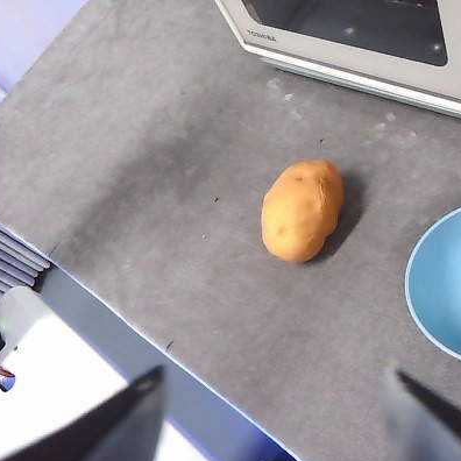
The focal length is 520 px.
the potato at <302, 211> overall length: 94 millimetres
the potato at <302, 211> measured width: 65 millimetres
